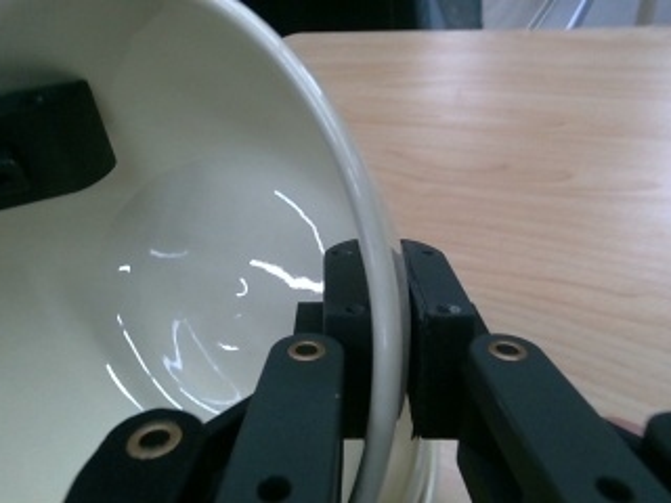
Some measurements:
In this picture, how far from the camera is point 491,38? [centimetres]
48.1 cm
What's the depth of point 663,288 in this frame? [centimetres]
22.5 cm
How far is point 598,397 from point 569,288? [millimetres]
62 mm
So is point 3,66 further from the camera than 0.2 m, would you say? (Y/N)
N
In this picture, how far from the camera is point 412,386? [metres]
0.078 m
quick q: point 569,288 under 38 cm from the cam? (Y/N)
Y
